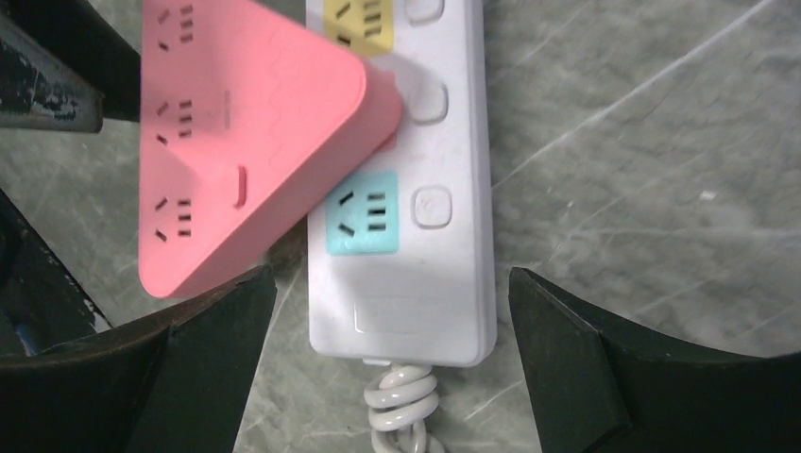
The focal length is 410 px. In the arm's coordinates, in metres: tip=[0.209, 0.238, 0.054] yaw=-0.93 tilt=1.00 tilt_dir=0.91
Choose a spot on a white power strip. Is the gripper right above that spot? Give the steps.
White power strip: pixel (401, 269)
Going straight down, the gripper lands at: (408, 274)
Error right in the picture ≈ -0.003 m
Error up in the picture ≈ 0.002 m
Picture right, in the arm's axes = (cos(yaw), sin(yaw)) = (cos(-0.93), sin(-0.93)) = (0.598, -0.802)
Picture up, in the arm's axes = (-sin(yaw), cos(yaw)) = (0.802, 0.598)
Move = error right × picture right + error up × picture up = -0.003 × (0.598, -0.802) + 0.002 × (0.802, 0.598) = (0.000, 0.004) m
Goal = tip + move = (0.209, 0.238) + (0.000, 0.004) = (0.209, 0.242) m
Distance to move = √(0.000² + 0.004²) = 0.004 m
Lined up (within 0.02 m)? 0.004 < 0.02, so yes
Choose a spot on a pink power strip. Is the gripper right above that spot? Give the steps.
Pink power strip: pixel (271, 110)
Going straight down, the gripper lands at: (408, 274)
Error right in the picture ≈ -0.042 m
Error up in the picture ≈ 0.062 m
Picture right, in the arm's axes = (cos(yaw), sin(yaw)) = (cos(-0.93), sin(-0.93)) = (0.598, -0.802)
Picture up, in the arm's axes = (-sin(yaw), cos(yaw)) = (0.802, 0.598)
Move = error right × picture right + error up × picture up = -0.042 × (0.598, -0.802) + 0.062 × (0.802, 0.598) = (0.025, 0.071) m
Goal = tip + move = (0.209, 0.238) + (0.025, 0.071) = (0.234, 0.309) m
Distance to move = √(0.025² + 0.071²) = 0.075 m
Lined up (within 0.02 m)? 0.075 ≥ 0.02, so no
